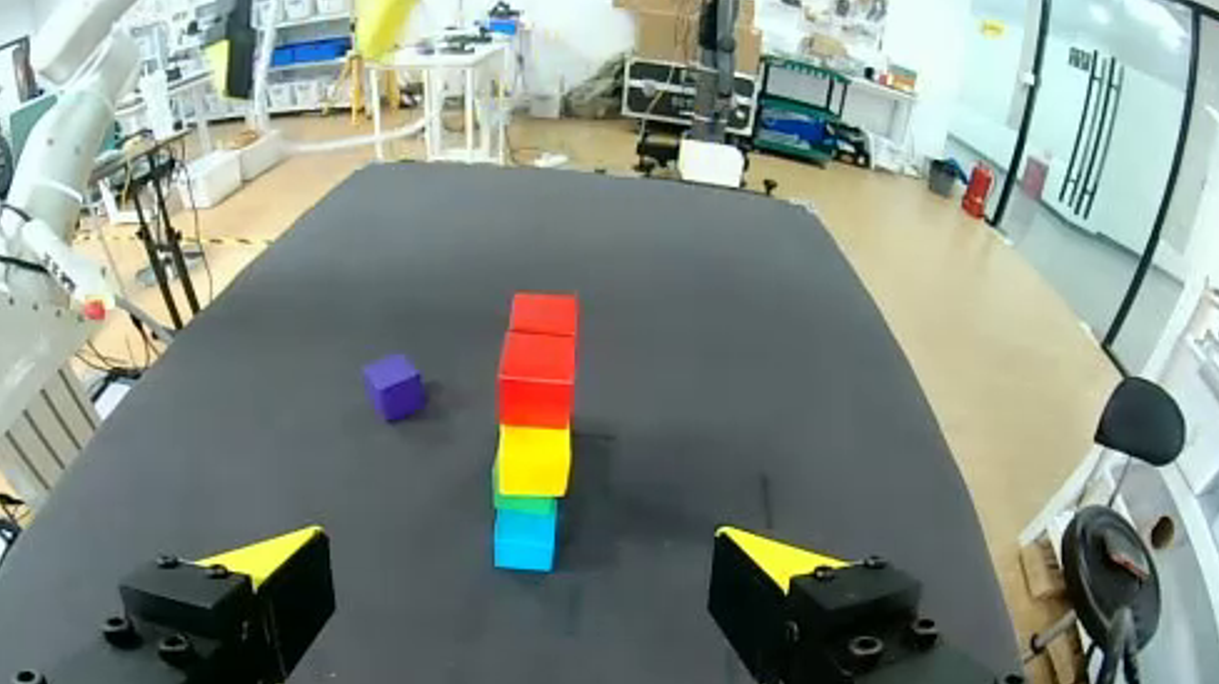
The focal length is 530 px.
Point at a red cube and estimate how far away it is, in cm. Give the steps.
Location: (538, 363)
Edges: (533, 424), (539, 335)
Apparent size = √((539 − 533)² + (424 − 335)²) = 89 px
Actual size ≈ 3.9 cm
Distance from the camera = focal length × actual size ÷ apparent size = 530 × 3.9 ÷ 89 = 23.2 cm
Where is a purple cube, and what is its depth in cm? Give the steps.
Location: (393, 383)
Edges: (382, 361), (409, 415)
Apparent size = √((409 − 382)² + (415 − 361)²) = 60 px
Actual size ≈ 4.0 cm
Distance from the camera = focal length × actual size ÷ apparent size = 530 × 4.0 ÷ 60 = 35.3 cm
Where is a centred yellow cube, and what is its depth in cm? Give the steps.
Location: (533, 455)
Edges: (498, 460), (570, 460)
Apparent size = 570 − 498 = 72 px
Actual size ≈ 3.2 cm
Distance from the camera = focal length × actual size ÷ apparent size = 530 × 3.2 ÷ 72 = 23.6 cm
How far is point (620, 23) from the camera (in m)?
3.311
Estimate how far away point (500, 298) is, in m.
0.467
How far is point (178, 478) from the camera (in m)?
0.291
